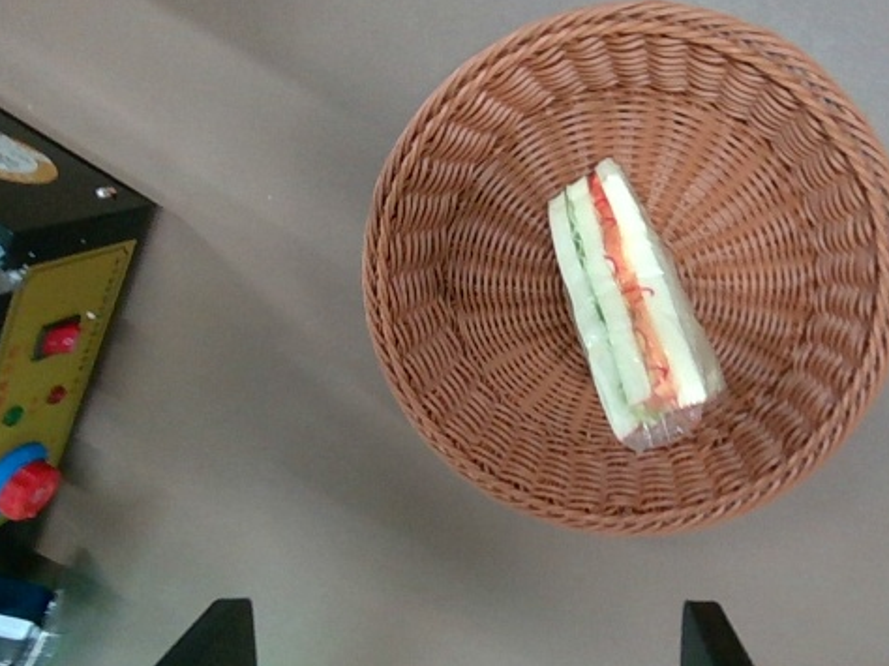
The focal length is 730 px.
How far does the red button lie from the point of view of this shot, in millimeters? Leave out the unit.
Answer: 473
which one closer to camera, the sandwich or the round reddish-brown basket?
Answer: sandwich
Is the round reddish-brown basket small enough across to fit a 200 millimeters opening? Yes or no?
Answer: no
